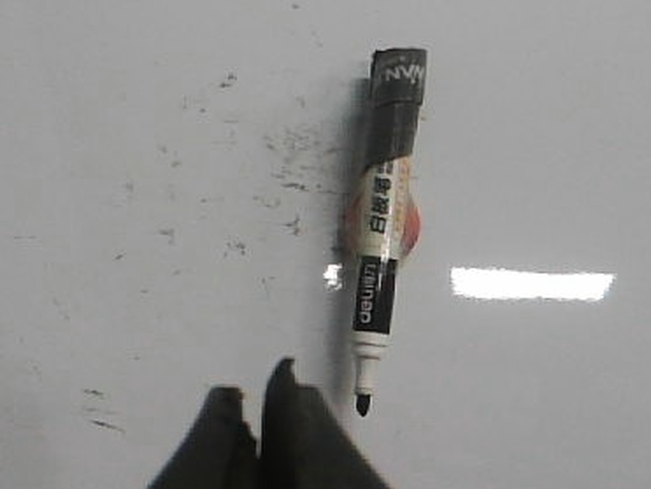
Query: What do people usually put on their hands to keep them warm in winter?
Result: Gloves or mittens
Query: the depth at the marker pen at (x=385, y=230) (cm)? A rough figure will do. Just the number.
Result: 32
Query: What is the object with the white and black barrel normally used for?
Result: It is normally used for writing or drawing on a whiteboard.
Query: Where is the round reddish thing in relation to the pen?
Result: Behind the pen, partly hidden by it
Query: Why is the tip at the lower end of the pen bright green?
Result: The tip isn't green; it is black.
